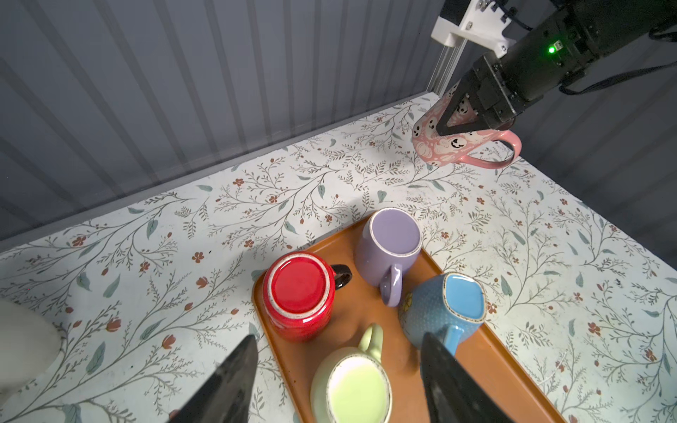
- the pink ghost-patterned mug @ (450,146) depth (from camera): 34.1 centimetres.
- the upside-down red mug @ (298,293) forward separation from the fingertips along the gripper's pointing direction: 13.7 centimetres.
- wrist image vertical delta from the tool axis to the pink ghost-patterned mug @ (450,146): Up: 1.3 centimetres.
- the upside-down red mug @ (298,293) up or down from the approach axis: Down.
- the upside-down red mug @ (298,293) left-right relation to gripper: Left.
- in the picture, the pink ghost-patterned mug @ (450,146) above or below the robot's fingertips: Above.
